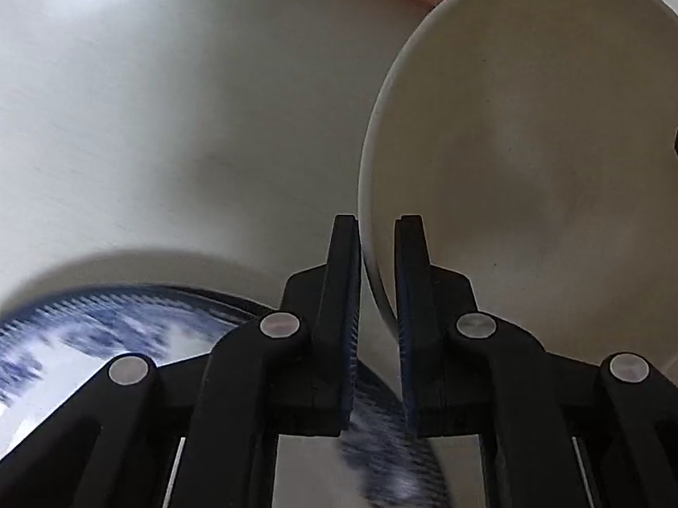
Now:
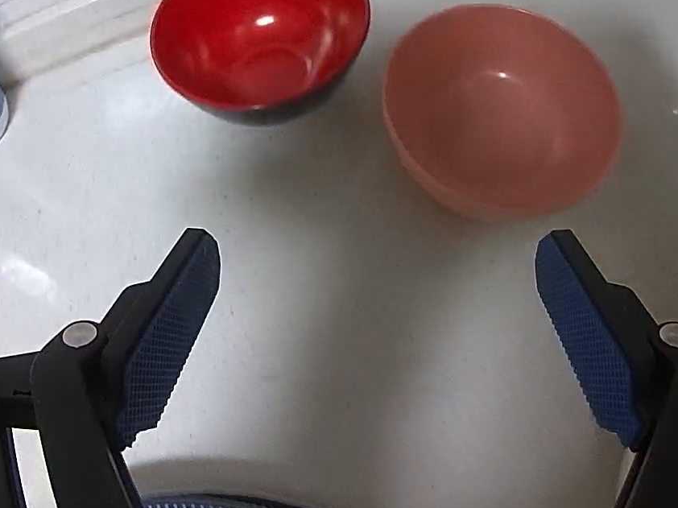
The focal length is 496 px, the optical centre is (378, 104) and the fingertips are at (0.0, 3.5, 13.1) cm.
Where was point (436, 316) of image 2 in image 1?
[389, 97]
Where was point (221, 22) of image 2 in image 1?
out of view
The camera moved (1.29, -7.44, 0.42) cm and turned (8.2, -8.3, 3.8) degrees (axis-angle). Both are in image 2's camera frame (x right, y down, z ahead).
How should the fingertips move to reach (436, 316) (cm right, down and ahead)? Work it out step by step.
Same point in image 1: (389, 97)
Lens distortion: too large to triangulate
Depth ≈ 22.8 cm
Right of the camera ≈ 2.9 cm
Down from the camera ≈ 10.5 cm
From the fingertips = (right, down, depth) - fingertips = (2.9, 10.5, 22.8) - (0.0, 3.5, 13.1) = (2.9, 7.0, 9.7) cm
Between the fingers? no
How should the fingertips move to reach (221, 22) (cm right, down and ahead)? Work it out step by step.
Same point in image 1: out of view, so can't triangulate
Depth ≈ 28.8 cm
Right of the camera ≈ -9.5 cm
Down from the camera ≈ -5.0 cm
From the fingertips = (right, down, depth) - fingertips = (-9.5, -5.0, 28.8) - (0.0, 3.5, 13.1) = (-9.5, -8.5, 15.7) cm
Between the fingers? no
